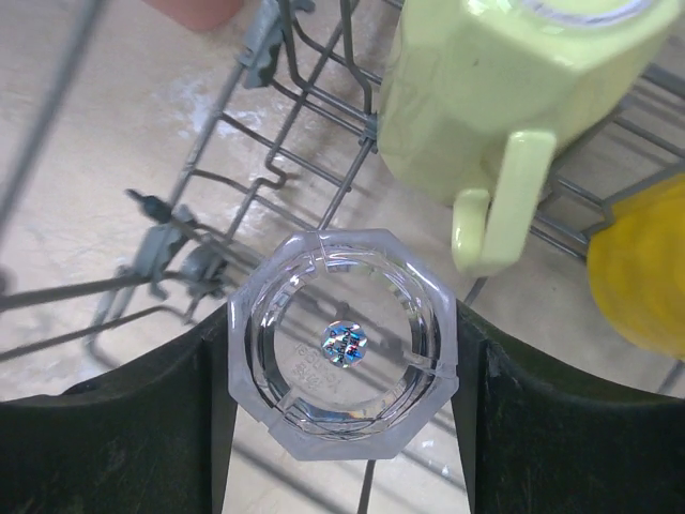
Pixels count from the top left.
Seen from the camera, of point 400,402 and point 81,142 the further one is point 81,142.
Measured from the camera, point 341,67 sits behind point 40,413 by 21.6 cm.
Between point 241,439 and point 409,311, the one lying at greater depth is point 241,439.
